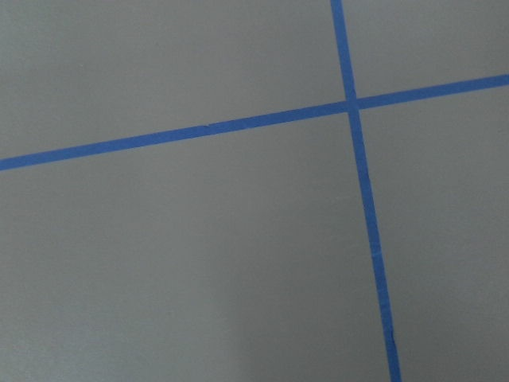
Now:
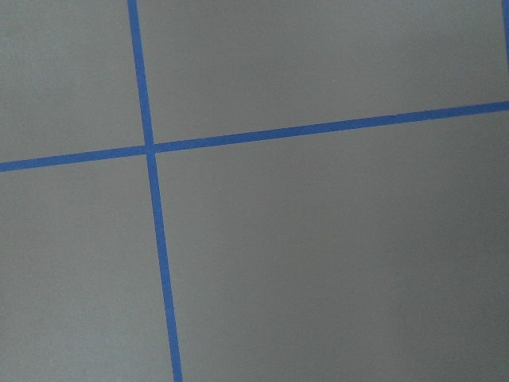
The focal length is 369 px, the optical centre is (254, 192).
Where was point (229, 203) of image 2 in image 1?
[23, 237]
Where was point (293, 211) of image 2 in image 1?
[98, 243]
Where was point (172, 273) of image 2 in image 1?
out of view
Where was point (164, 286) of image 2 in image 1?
out of view
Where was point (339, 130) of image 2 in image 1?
[146, 146]
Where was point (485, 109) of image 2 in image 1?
[317, 113]
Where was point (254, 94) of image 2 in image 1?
[44, 107]
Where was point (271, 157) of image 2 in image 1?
[69, 182]
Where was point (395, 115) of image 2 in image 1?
[211, 125]
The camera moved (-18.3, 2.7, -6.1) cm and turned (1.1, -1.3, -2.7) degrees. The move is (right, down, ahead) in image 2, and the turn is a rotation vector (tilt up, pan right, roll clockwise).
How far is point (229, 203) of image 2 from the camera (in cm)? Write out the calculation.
Same point in image 1: (23, 237)
Lens distortion: small
Corrected for the turn = (23, 237) rotated by (-1.1, 1.3, 2.7) degrees = (32, 233)
Parallax in x = 32 - 229 = -197 px
Pixels from centre = 32 - 254 = -222 px
Depth = (focal length × move right - pixels from centre × move ahead) / parallax = (369 × (-18.3) - (-222) × (-6.1)) / (-197) = (-6752.7 - 1354.2) / (-197) = -8106.9 / (-197) = 41.2 cm
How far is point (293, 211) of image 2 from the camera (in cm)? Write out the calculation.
Same point in image 1: (98, 243)
Lens distortion: small
Corrected for the turn = (98, 243) rotated by (-1.1, 1.3, 2.7) degrees = (105, 243)
Parallax in x = 105 - 293 = -188 px
Pixels from centre = 105 - 254 = -149 px
Depth = (focal length × move right - pixels from centre × move ahead) / parallax = (369 × (-18.3) - (-149) × (-6.1)) / (-188) = (-6752.7 - 908.9) / (-188) = -7661.6 / (-188) = 40.8 cm
